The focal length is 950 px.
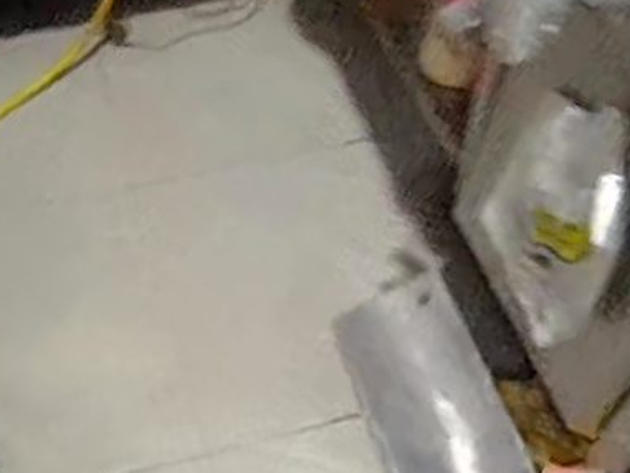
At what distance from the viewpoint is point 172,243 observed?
69.22 inches

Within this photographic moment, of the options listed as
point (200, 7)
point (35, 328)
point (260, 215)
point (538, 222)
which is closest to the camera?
point (538, 222)

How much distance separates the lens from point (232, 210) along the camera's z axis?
5.929 ft

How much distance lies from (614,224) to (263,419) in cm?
74.9

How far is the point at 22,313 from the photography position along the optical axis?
162.1 centimetres

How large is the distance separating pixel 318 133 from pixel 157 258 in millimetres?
645

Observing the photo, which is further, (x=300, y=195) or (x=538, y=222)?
(x=300, y=195)

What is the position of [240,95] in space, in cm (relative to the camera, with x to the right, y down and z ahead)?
(-17.5, -33.3, 221.5)

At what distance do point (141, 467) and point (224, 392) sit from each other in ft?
0.633

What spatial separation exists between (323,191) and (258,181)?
0.128 m

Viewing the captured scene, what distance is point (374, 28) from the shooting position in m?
2.100

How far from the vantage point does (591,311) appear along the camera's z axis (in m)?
1.262

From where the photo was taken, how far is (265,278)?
69.88 inches

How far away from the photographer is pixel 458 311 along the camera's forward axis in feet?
5.718

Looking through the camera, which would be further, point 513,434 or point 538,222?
point 513,434

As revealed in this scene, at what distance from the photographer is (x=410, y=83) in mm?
1953

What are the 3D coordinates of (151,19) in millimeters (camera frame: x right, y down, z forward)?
(-362, -481, 2061)

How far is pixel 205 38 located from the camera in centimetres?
214.0

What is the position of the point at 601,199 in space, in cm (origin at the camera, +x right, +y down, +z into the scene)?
(34.8, -4.6, 119.5)

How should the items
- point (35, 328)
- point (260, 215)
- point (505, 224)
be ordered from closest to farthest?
1. point (505, 224)
2. point (35, 328)
3. point (260, 215)

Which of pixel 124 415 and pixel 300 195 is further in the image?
pixel 300 195

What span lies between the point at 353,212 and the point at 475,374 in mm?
386

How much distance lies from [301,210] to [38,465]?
672mm
